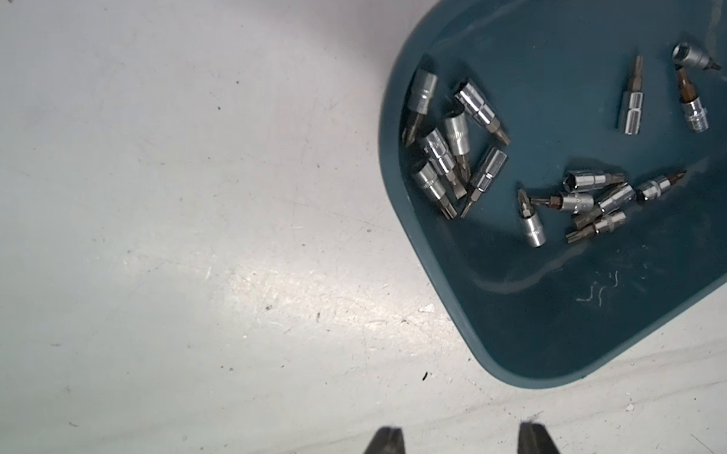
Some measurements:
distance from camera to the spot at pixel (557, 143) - 7.8 in.
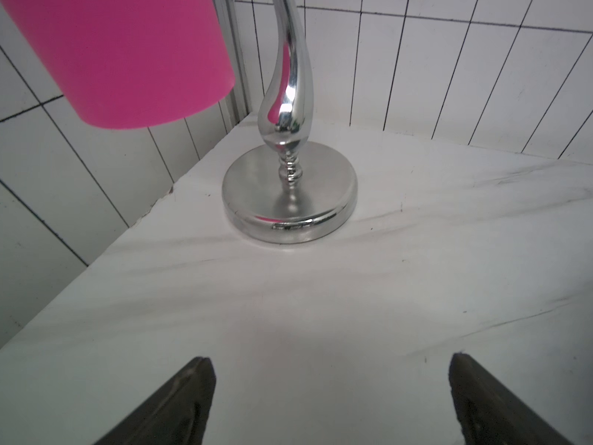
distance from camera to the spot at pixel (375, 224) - 11.6 in.
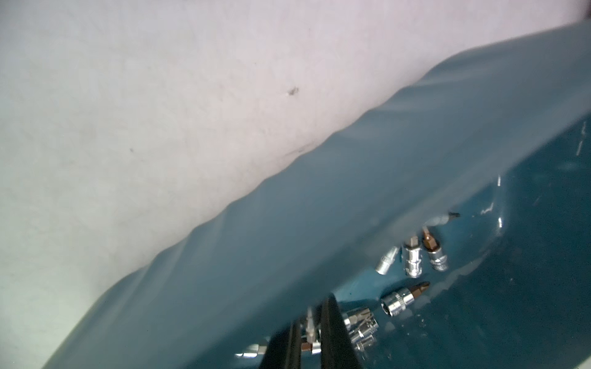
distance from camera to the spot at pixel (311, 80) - 3.1 in.
